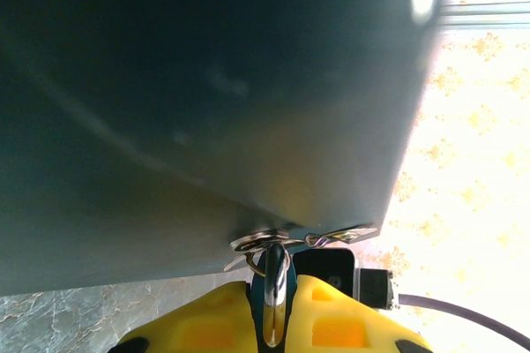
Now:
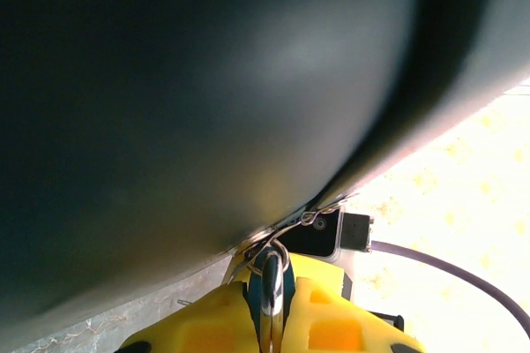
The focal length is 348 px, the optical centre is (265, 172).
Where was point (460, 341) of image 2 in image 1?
[518, 286]
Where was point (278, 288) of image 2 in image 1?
moved
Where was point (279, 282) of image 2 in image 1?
moved
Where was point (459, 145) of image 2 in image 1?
[524, 76]
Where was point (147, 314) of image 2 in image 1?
[203, 274]
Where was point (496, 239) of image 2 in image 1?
out of view
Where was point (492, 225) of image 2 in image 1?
out of view
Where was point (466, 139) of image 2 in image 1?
out of view
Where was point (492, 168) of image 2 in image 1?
out of view
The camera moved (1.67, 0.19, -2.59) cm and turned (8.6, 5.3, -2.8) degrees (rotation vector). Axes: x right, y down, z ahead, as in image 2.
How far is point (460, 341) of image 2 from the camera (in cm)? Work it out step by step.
Same point in image 1: (518, 286)
Lens distortion: small
Without the rotation = (518, 286) rotated by (-8.6, -5.3, 2.8) degrees = (479, 350)
Parallax in x = 479 - 460 = 19 px
Pixels from centre = 479 - 265 = 214 px
Depth = (focal length * move right - pixels from centre * move ahead) / parallax = (348 * 1.67 - 214 * (-2.59)) / 19 = (581.16 - (-554.26)) / 19 = 1135.42 / 19 = 59.8 cm
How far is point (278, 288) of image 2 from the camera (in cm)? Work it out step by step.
Same point in image 1: it moved, so can't triangulate
Depth ~ 7.3 cm
